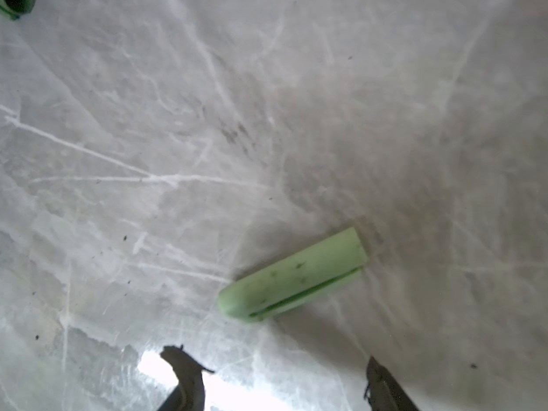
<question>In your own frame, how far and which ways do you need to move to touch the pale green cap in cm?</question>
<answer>Right by 0.5 cm, then up by 1.6 cm, then forward by 3.3 cm</answer>
